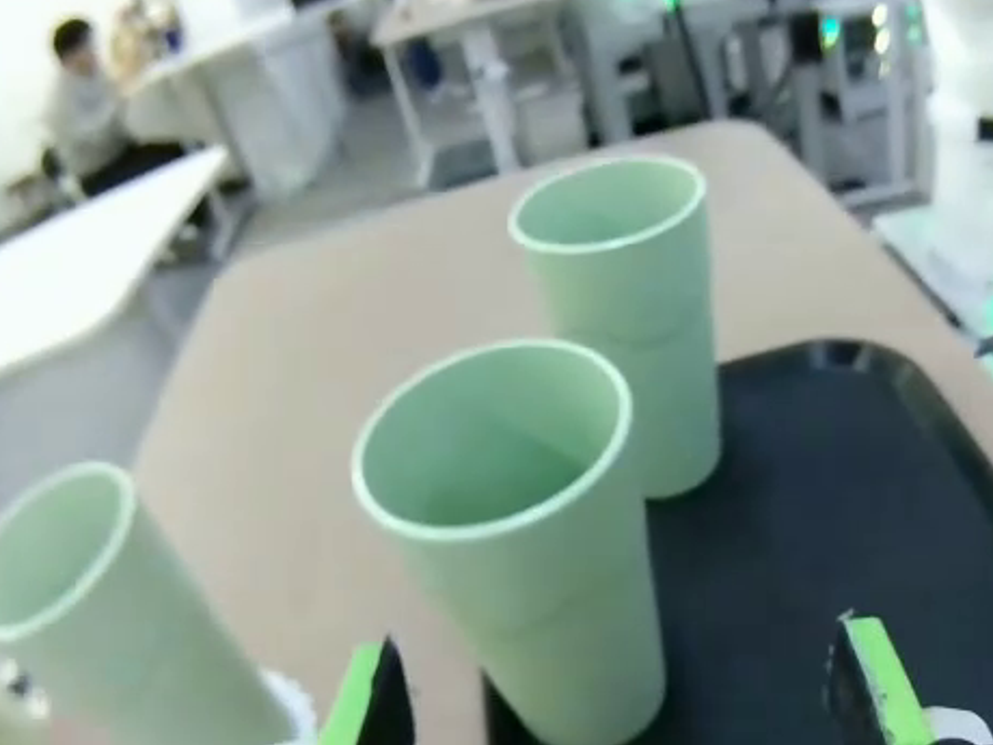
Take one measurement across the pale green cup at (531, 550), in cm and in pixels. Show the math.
Real span: about 7.5 cm
Opposite edges: (409, 565), (647, 536)
Span in pixels = sqrt((647 - 409)^2 + (565 - 536)^2) = 240 px
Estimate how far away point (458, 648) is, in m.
0.369
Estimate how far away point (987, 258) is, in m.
0.670
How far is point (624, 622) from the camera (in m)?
0.258
